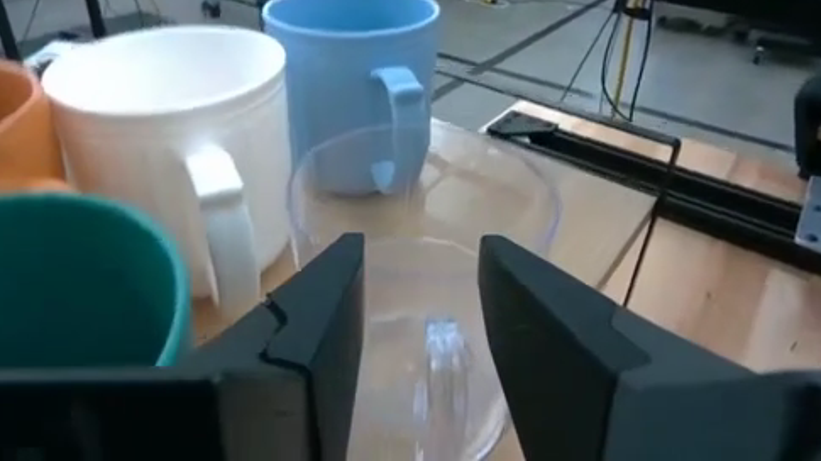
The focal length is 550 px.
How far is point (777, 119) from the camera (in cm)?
264.4
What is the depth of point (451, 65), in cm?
319.9
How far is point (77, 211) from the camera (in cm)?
10.8
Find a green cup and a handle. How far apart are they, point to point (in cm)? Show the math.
Green cup: at (14, 280), depth ~ 11.3 cm
Handle: at (209, 163), depth ~ 16.8 cm
Difference across the image ~ 3.4 cm
Depth difference = 16.8 - 11.3 = 5.5 cm
Straight-line distance = sqrt(difference across the image**2 + depth difference**2) = sqrt(3.4**2 + 5.5**2) = 6.5 cm
